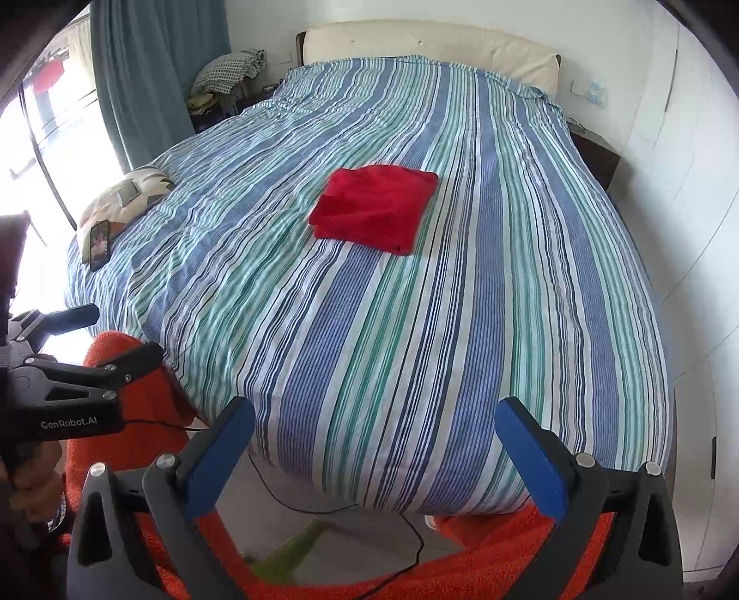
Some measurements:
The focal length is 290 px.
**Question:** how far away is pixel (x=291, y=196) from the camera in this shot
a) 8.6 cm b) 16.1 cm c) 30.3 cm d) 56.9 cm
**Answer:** d) 56.9 cm

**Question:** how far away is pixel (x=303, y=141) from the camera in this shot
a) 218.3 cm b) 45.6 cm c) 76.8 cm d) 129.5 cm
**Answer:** c) 76.8 cm

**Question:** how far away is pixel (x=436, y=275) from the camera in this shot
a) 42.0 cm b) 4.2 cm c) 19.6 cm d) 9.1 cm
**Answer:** a) 42.0 cm

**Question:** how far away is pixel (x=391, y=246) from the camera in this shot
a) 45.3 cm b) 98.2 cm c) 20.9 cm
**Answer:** a) 45.3 cm

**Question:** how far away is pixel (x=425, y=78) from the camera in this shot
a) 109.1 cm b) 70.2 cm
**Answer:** a) 109.1 cm

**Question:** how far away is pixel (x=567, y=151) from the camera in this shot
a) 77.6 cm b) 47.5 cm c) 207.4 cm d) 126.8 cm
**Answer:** a) 77.6 cm

